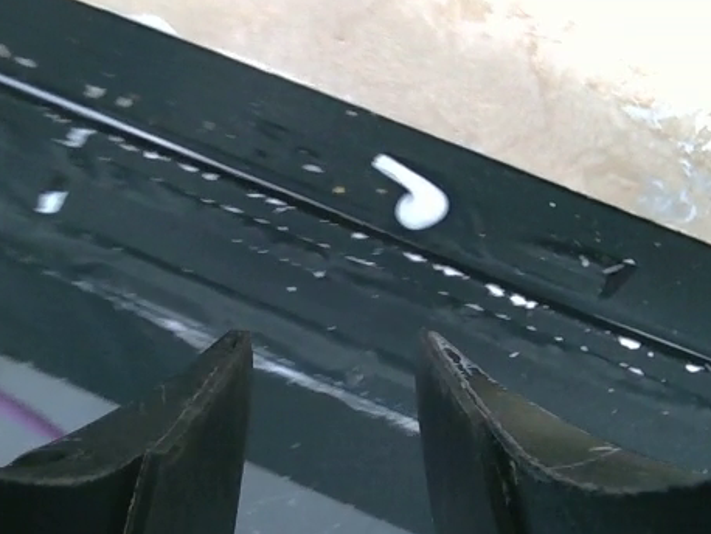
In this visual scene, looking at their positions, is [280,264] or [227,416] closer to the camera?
[227,416]

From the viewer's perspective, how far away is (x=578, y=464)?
0.069m

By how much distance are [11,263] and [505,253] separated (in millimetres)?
193

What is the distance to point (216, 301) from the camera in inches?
9.24

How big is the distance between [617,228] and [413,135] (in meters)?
0.078

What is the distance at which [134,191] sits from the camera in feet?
0.742

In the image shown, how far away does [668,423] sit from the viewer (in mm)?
221

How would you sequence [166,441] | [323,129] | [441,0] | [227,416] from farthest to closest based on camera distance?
[323,129] > [441,0] > [227,416] > [166,441]

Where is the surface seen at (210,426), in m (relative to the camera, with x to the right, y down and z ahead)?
(-0.024, 0.026, 0.099)

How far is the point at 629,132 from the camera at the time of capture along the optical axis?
197 millimetres

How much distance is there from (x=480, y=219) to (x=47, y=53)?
178 millimetres

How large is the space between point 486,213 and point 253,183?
3.35 inches

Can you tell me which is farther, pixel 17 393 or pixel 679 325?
pixel 17 393

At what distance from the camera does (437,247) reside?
22.4 centimetres

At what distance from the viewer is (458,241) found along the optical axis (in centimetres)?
22.2

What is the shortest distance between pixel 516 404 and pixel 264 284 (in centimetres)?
14.7

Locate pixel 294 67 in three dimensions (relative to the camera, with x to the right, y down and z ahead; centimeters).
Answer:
(-2.1, -6.7, 20.6)

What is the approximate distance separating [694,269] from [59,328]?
0.241 metres

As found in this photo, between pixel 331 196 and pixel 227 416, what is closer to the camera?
pixel 227 416

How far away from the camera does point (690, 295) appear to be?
21.5cm

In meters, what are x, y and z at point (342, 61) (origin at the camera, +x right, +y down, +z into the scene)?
(-0.004, -0.068, 0.203)

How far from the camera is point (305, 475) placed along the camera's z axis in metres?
0.251

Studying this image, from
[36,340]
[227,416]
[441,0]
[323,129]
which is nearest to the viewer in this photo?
[227,416]
